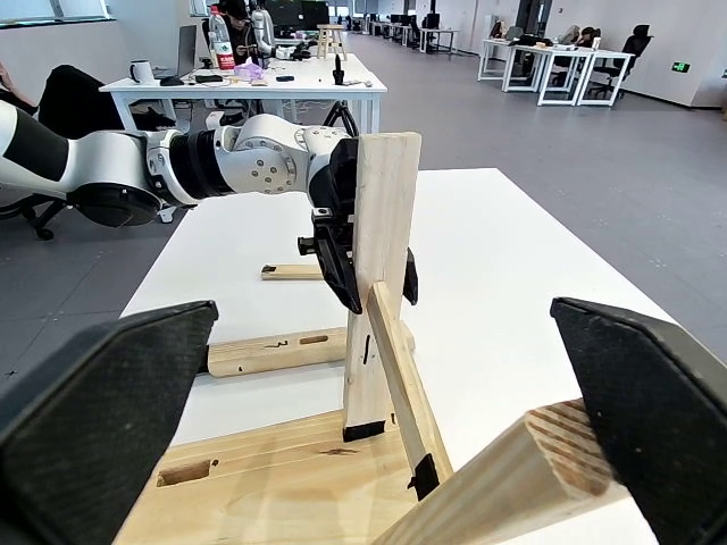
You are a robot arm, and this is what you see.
Operator: How far from the camera would you say the spot at pixel (323, 371) is? Use a full sentence.
Robot: The distance from the camera to the spot at pixel (323, 371) is 358 millimeters.
Operator: Okay, the spot at pixel (152, 76) versus the spot at pixel (252, 435): which one's closer to the camera? Use a full sentence.
Robot: Of the spot at pixel (252, 435) and the spot at pixel (152, 76), the one nearer the lens is the spot at pixel (252, 435).
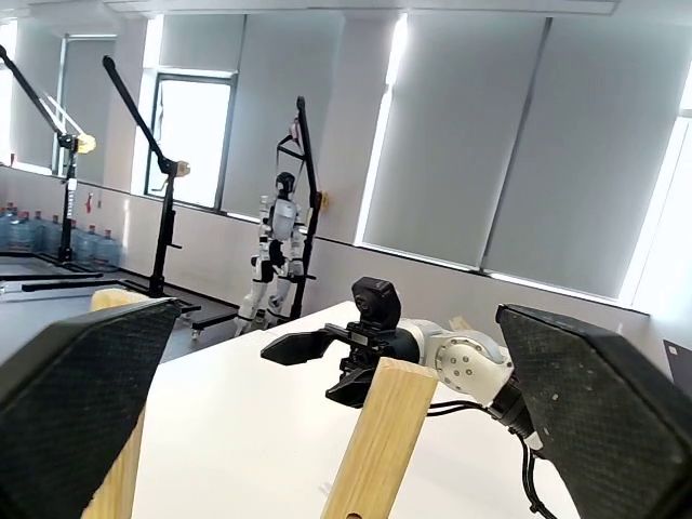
Operator: How far from the camera would you say the spot at pixel (390, 386) is? Use a full sentence.
Robot: The distance from the camera to the spot at pixel (390, 386) is 169 millimeters.
Operator: Okay, the spot at pixel (301, 138) versus the spot at pixel (541, 330): which one's closer to the camera? Use a full sentence.
Robot: Of the spot at pixel (541, 330) and the spot at pixel (301, 138), the one nearer the lens is the spot at pixel (541, 330).
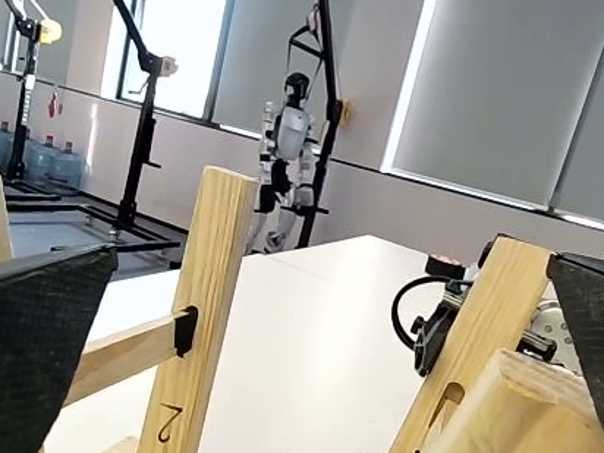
Operator: How far from the camera would you say the spot at pixel (544, 175) is? Use a full sentence.
Robot: The distance from the camera to the spot at pixel (544, 175) is 2454 millimeters.
Operator: Okay, the spot at pixel (585, 142) versus the spot at pixel (3, 439): which one's closer to the camera? Use a full sentence.
Robot: Of the spot at pixel (3, 439) and the spot at pixel (585, 142), the one nearer the lens is the spot at pixel (3, 439).
